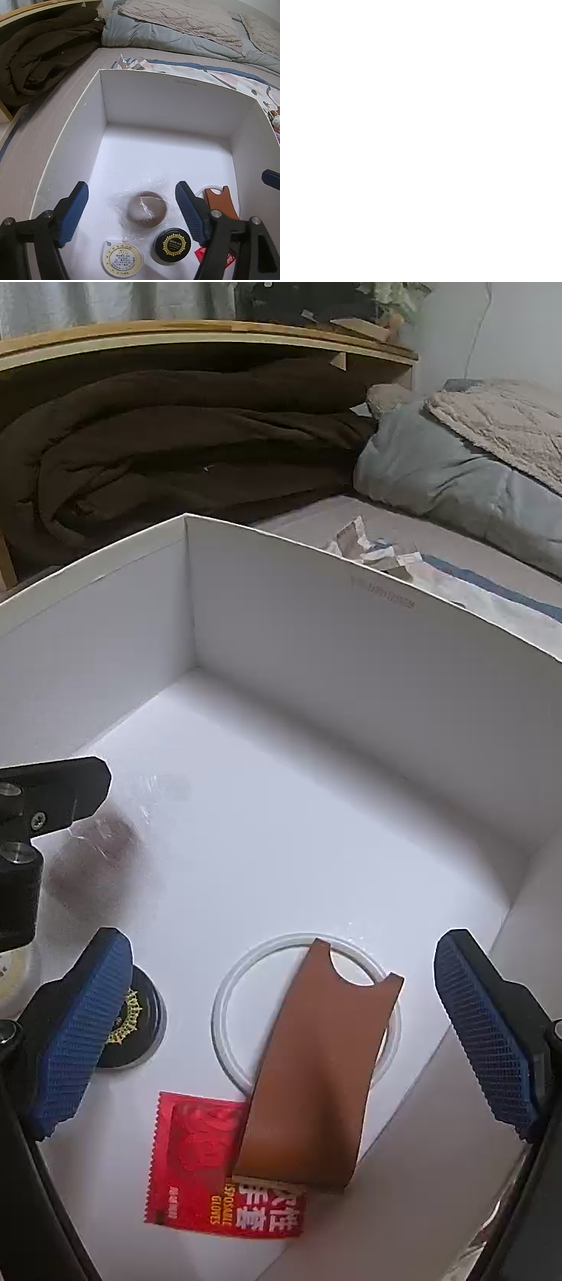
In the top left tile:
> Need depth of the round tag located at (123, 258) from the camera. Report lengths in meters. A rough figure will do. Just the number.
0.14
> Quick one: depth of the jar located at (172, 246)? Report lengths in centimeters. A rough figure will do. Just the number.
15
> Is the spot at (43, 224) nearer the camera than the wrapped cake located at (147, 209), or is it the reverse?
spot at (43, 224)
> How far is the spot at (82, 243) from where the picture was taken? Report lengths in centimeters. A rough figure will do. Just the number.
15
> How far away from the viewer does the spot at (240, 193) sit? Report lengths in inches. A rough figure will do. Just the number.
8
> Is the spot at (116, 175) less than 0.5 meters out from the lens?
Yes.
